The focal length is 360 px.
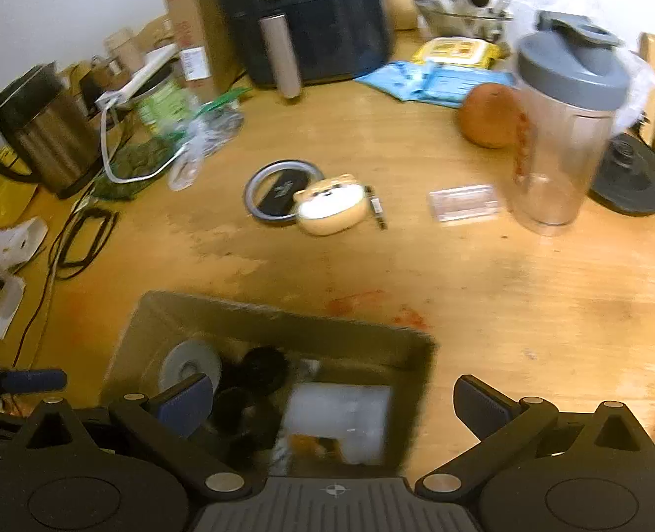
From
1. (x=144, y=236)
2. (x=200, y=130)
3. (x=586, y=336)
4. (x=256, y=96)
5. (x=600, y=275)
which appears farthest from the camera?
(x=256, y=96)

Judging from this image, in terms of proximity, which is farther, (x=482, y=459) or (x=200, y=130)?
(x=200, y=130)

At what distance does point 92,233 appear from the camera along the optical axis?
1.625 ft

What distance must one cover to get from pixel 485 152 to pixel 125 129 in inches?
27.91

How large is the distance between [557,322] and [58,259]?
26.22 inches

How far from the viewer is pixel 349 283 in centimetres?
33.3

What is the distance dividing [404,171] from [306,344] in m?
0.232

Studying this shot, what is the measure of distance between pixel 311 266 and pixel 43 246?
0.535 m

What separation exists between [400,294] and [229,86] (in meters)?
0.548

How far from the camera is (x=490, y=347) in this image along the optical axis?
0.878ft

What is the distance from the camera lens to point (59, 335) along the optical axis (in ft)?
1.293

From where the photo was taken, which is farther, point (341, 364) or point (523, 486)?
point (341, 364)

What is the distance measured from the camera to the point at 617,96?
172 millimetres

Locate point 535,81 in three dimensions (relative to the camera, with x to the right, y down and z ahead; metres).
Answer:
(0.140, -0.128, 0.200)

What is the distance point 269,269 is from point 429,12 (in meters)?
0.479

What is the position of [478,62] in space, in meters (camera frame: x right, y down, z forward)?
(0.215, -0.296, 0.445)

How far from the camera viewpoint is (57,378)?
0.226 m

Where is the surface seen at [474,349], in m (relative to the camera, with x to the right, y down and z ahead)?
(0.116, 0.065, 0.270)

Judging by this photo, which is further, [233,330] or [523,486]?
[233,330]

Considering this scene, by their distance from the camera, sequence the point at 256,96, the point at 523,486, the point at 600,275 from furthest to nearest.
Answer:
the point at 256,96, the point at 600,275, the point at 523,486

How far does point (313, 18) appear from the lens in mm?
455

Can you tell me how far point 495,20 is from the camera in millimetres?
435

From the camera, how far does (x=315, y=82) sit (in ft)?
1.826
